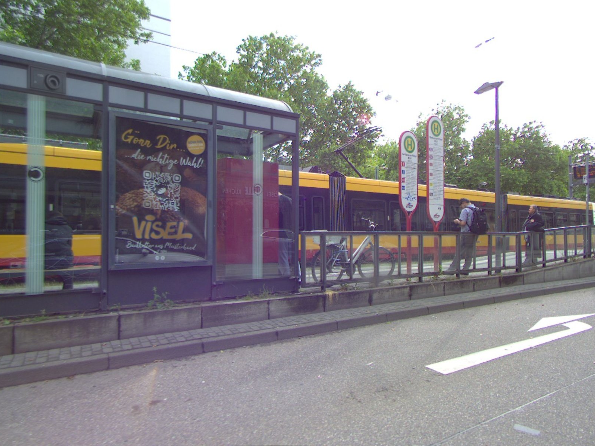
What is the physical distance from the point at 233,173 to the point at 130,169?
144cm

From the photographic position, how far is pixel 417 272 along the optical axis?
284 inches

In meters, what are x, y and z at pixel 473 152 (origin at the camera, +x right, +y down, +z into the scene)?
(26.41, -10.21, 56.77)

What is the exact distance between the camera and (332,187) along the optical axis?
13.7 meters

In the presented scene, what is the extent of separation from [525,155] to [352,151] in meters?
30.4

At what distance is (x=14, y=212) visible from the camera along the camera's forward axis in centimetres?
378

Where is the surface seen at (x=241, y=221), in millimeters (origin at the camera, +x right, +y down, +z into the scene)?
(-844, -24, 5468)

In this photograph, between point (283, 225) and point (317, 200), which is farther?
point (317, 200)

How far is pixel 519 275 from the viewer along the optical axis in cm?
905

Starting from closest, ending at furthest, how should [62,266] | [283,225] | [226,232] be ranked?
1. [62,266]
2. [226,232]
3. [283,225]

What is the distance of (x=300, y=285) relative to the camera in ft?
19.1

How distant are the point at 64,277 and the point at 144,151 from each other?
1910 millimetres

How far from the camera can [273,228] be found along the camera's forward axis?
5.74m

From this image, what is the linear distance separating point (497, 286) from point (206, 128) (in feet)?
22.8

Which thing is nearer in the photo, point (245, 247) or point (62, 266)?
point (62, 266)

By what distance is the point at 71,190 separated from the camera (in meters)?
10.9

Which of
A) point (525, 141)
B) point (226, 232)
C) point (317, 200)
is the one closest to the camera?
point (226, 232)

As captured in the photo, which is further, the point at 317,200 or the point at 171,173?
the point at 317,200

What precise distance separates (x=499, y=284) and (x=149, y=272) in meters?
7.54

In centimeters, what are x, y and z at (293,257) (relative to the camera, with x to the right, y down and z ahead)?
(-6, 52, 571)

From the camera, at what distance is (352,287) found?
6.15 m

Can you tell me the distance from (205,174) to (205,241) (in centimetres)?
88

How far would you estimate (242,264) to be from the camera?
5447 millimetres
